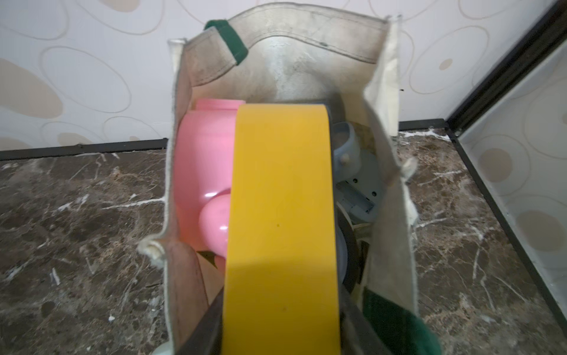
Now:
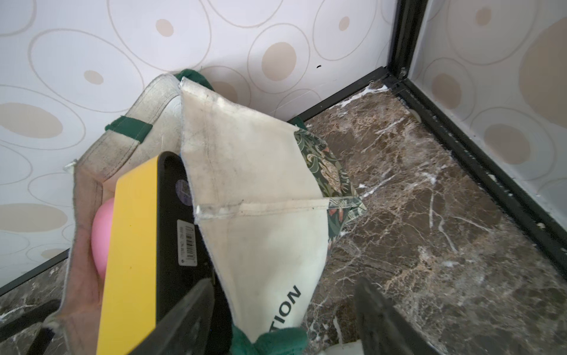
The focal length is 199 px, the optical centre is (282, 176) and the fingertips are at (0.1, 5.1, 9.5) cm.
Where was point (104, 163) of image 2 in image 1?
[204, 64]
